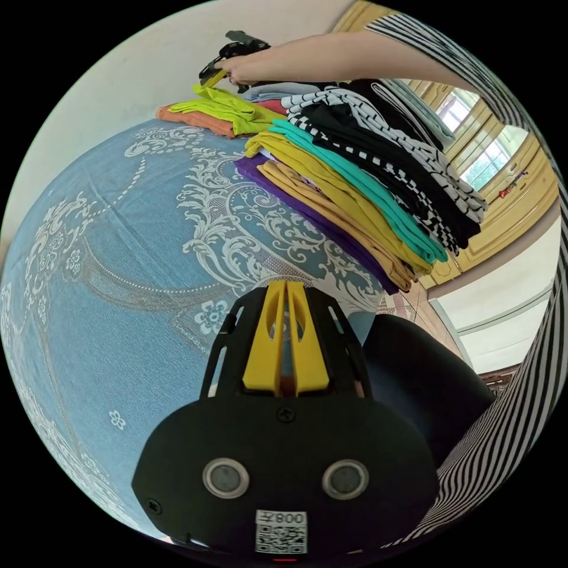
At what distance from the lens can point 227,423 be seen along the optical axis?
0.141ft
